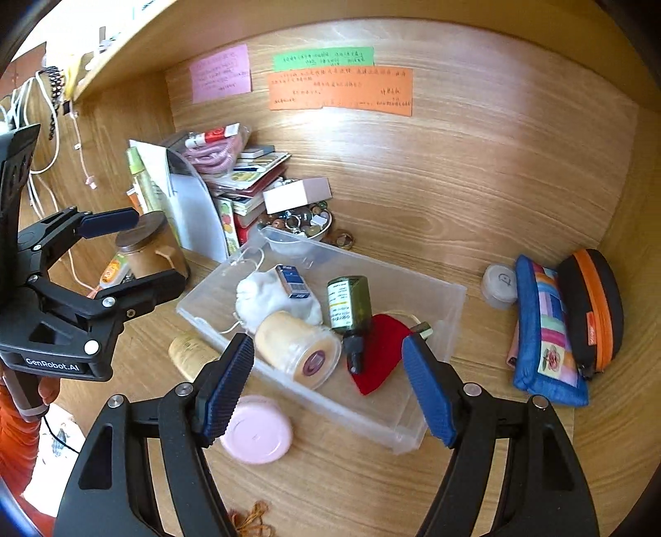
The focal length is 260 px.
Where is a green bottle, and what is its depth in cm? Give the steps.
Position in the image: (350, 306)
Endpoints: (346, 276), (357, 373)
Size in pixels = √((357 − 346)² + (373 − 276)²) = 98 px
Actual size ≈ 9.5 cm
Distance from the camera = focal length × actual size ÷ size in pixels = 260 × 9.5 ÷ 98 = 25.2 cm
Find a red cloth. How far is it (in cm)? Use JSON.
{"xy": [382, 355], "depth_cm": 23.3}
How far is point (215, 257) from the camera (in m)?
0.398
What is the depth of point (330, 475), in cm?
17.8
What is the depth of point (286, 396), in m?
0.238
